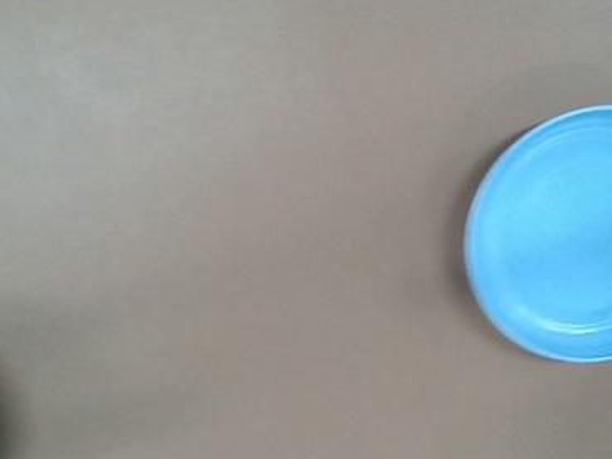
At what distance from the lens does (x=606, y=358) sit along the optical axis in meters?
0.489

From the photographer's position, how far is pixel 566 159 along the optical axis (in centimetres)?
47.9

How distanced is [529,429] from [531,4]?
339 mm

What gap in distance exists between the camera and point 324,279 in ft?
1.701

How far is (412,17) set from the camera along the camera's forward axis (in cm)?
47.5

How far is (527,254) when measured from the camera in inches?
19.48

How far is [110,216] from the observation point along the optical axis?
523mm

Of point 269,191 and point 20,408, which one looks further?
point 20,408

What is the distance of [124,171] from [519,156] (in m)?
0.302

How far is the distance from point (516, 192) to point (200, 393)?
1.005ft

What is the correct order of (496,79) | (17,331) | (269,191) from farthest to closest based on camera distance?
(17,331) > (269,191) > (496,79)

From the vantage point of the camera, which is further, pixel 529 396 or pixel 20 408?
pixel 20 408

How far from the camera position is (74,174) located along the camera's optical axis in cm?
51.9

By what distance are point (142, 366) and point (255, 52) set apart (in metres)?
0.271

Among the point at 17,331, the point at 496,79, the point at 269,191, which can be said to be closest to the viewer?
the point at 496,79

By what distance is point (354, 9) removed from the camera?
0.477 meters

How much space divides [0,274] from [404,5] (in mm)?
382

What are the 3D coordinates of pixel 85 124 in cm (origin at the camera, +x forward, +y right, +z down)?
(51.0, -16.7, -7.9)

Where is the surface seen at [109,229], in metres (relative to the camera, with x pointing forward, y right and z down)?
(0.525, -0.156, 0.001)

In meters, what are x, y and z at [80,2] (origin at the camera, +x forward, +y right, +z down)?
(0.493, -0.163, -0.164)

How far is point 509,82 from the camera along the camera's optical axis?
47.7 centimetres

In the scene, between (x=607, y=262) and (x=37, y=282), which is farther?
(x=37, y=282)

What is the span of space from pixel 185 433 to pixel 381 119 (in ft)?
1.023
